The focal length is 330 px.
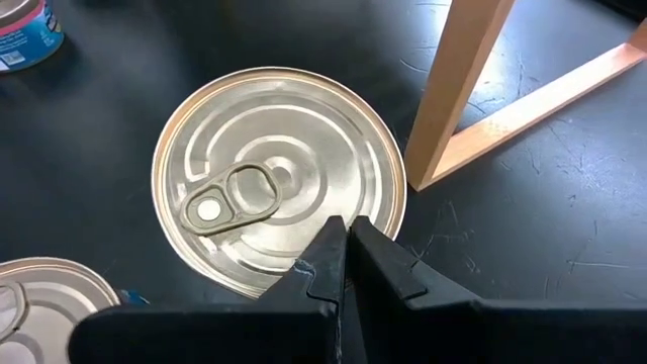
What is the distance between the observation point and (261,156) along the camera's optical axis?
0.418 feet

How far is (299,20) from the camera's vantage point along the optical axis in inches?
9.94

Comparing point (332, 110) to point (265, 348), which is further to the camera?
point (332, 110)

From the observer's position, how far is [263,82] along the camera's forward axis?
4.97 inches

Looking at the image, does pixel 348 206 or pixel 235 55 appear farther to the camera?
pixel 235 55

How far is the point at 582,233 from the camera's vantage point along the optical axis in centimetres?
17.0

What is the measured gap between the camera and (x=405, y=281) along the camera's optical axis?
0.065 metres

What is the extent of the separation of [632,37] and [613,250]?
0.184m

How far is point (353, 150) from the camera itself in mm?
126

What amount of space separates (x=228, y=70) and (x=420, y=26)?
14.8 centimetres

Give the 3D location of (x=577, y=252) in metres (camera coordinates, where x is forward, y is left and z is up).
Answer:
(0.165, -0.130, -0.037)

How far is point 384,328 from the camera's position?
6.9 cm

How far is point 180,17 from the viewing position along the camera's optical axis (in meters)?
0.252

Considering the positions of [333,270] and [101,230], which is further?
[101,230]

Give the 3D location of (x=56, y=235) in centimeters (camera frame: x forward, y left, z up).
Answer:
(16.6, 13.5, -2.8)

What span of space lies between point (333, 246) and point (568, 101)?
0.221 meters

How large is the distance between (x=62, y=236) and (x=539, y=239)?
0.245 m
